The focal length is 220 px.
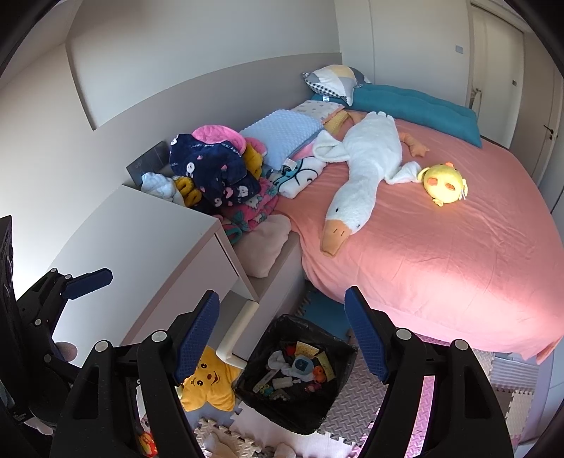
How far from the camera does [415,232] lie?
0.627 meters

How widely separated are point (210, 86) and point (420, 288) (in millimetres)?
1130

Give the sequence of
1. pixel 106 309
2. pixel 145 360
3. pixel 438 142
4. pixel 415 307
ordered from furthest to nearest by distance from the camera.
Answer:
pixel 438 142, pixel 415 307, pixel 106 309, pixel 145 360

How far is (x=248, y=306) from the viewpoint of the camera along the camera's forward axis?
1.934 ft

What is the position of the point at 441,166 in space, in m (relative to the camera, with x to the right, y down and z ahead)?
(0.654, -0.290, 0.669)

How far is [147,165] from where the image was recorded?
2.067 ft

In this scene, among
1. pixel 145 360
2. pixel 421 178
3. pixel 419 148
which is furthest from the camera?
pixel 419 148

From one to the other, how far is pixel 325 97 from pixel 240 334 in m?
1.670

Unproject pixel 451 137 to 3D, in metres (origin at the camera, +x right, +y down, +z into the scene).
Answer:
(1.230, -0.722, 1.073)

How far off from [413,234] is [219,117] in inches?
36.28

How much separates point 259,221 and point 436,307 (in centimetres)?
70.5

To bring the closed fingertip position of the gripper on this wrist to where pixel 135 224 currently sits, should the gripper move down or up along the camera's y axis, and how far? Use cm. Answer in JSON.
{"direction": "up", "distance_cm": 6.4}

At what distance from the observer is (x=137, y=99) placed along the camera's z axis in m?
0.493

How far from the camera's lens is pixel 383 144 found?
0.757 metres

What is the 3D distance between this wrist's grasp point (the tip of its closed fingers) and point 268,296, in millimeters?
554

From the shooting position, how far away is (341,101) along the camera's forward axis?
4.387ft

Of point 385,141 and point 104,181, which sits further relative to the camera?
point 385,141

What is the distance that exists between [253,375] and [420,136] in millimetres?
1569

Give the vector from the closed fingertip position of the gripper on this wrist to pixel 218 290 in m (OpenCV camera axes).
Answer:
(-0.132, 0.074, 0.301)

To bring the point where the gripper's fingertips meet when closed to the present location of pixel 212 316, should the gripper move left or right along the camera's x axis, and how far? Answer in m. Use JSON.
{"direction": "left", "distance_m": 0.039}

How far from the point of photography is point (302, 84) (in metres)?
1.329

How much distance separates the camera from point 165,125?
0.638 m

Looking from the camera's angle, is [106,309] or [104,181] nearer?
[106,309]

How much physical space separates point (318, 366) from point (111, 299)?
0.791 metres

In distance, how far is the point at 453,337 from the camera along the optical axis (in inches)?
25.50

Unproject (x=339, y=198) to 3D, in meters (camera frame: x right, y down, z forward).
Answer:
(0.180, -0.119, 0.652)

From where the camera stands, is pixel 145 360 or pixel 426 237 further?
pixel 426 237
